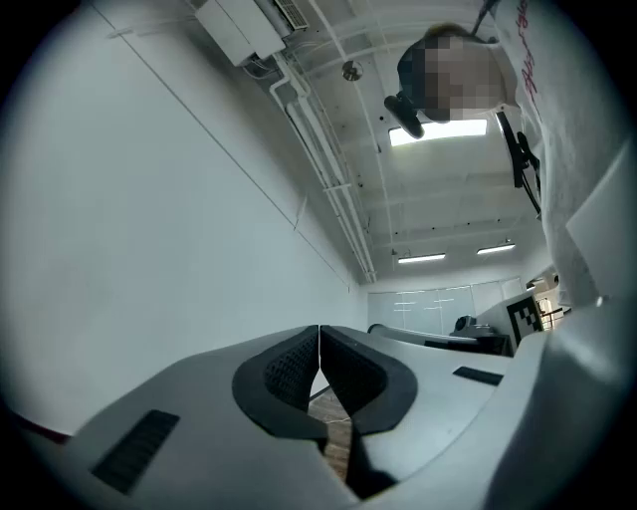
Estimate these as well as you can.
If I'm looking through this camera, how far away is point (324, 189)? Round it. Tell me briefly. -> 1.8 m, roughly.
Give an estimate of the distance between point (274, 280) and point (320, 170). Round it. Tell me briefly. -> Approximately 1.3 m.
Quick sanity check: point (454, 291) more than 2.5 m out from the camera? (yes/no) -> yes
